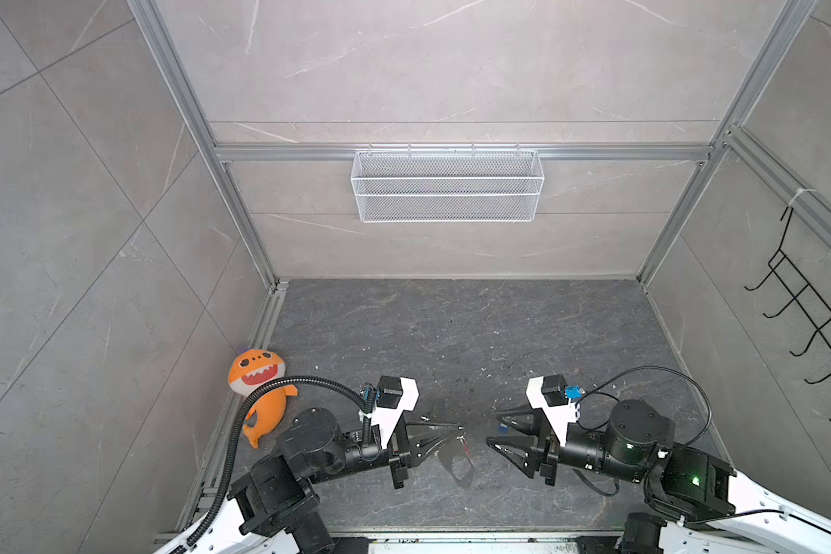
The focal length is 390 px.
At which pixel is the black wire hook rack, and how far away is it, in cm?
(802, 293), 73.3 cm
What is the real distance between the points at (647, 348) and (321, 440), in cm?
94.0
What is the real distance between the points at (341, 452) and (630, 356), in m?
0.862
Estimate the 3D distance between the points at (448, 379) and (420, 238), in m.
0.425
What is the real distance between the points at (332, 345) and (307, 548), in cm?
53.4
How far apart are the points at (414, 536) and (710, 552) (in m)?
0.504
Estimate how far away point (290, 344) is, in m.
1.076
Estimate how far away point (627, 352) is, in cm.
106.4
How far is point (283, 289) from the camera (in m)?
1.235
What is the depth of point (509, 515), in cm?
80.5
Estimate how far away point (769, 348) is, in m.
0.825
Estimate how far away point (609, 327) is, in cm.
111.2
